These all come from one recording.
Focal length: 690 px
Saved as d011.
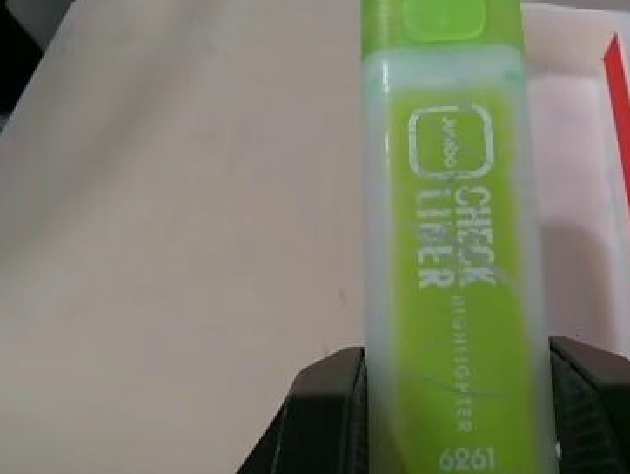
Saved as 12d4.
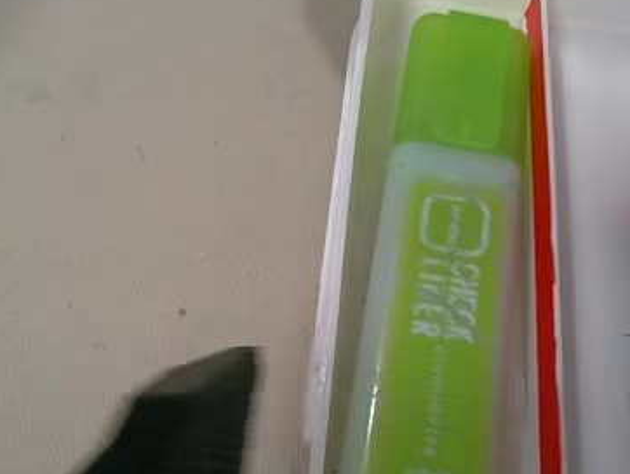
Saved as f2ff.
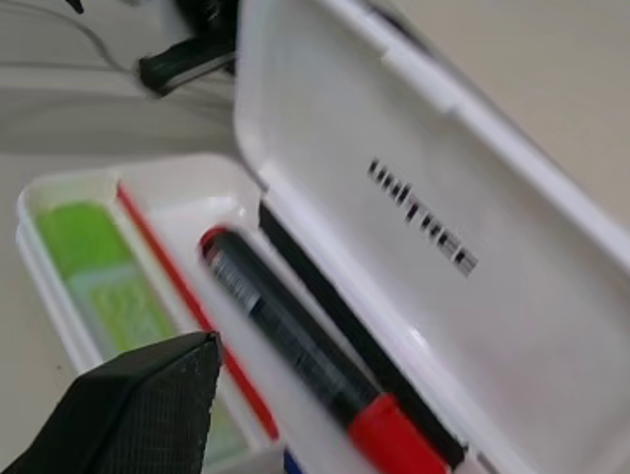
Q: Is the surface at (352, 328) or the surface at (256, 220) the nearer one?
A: surface at (352, 328)
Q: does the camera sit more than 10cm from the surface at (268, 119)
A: yes
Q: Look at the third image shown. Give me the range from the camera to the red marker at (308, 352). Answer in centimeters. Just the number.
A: 24.8
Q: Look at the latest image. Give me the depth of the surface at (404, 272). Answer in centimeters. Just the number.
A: 26.2
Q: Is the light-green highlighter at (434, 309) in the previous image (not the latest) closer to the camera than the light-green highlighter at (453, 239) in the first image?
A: no
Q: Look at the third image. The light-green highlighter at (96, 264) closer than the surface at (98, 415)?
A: no
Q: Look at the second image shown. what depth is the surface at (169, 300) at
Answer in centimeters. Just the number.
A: 13.7
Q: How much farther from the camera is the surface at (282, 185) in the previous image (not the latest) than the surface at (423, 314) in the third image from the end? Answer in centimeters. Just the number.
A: 6.2
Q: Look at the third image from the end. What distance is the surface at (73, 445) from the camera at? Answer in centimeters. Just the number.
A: 14.3
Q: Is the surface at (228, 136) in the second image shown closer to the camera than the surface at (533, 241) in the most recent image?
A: yes
